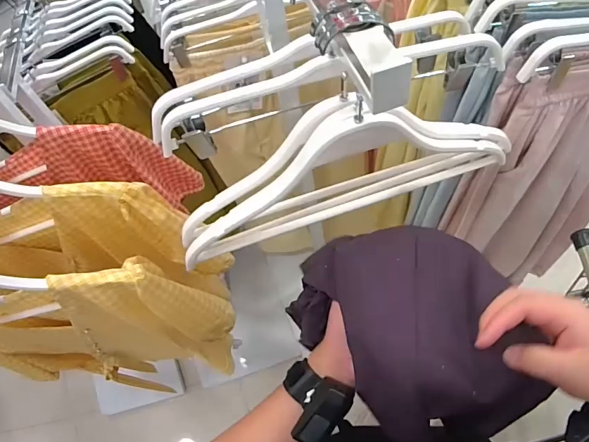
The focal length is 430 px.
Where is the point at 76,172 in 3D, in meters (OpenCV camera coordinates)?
(-0.311, -0.066, 0.553)

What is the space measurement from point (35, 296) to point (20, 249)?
0.160 metres

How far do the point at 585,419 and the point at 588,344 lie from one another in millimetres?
92

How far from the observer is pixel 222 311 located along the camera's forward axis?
569mm

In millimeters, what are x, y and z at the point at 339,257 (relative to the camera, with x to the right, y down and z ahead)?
(40, 32, 379)

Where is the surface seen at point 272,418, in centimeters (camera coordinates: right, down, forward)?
(-2.8, 20.6, 41.9)

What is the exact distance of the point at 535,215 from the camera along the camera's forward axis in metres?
0.725

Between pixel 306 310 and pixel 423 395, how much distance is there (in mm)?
148

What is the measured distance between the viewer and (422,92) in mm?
722

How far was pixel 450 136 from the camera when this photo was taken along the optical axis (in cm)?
40.1

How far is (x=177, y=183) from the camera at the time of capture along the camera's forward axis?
0.675 meters

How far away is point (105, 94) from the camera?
0.747 meters

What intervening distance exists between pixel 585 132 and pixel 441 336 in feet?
1.390

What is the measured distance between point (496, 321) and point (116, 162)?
51.1 centimetres

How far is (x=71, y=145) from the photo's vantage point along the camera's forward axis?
512mm

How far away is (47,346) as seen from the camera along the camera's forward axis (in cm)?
54.5

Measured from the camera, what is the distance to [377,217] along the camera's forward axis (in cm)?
116.6

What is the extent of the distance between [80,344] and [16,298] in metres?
0.165
